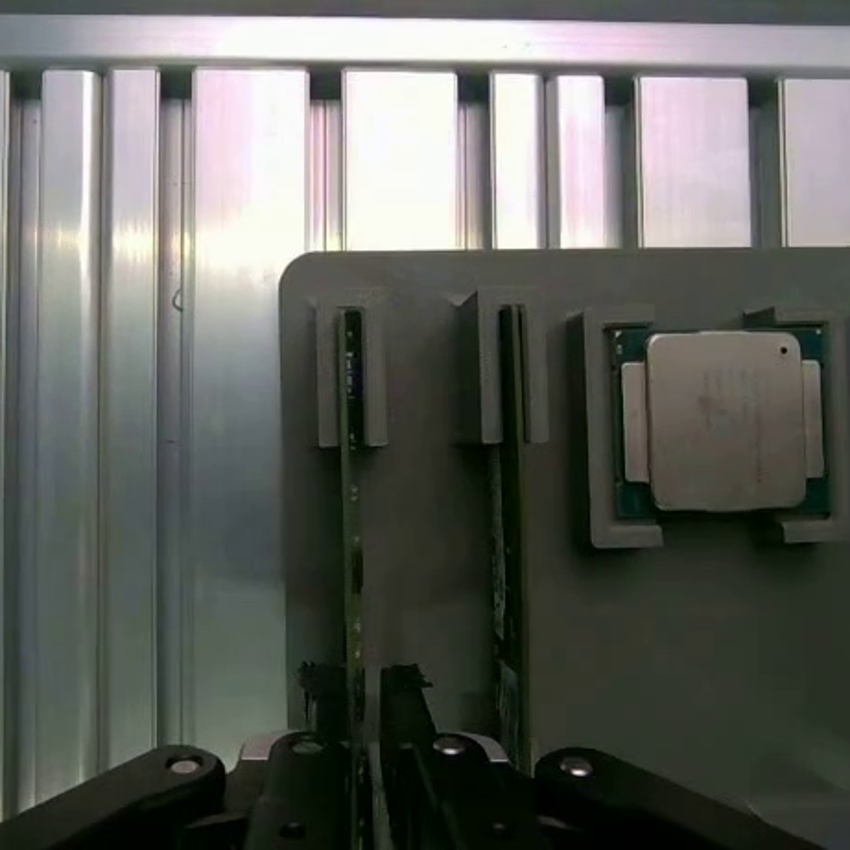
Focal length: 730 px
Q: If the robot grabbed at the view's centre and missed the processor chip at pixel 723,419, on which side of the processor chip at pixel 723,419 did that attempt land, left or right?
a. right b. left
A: b
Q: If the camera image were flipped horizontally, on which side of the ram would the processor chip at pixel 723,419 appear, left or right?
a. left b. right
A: a
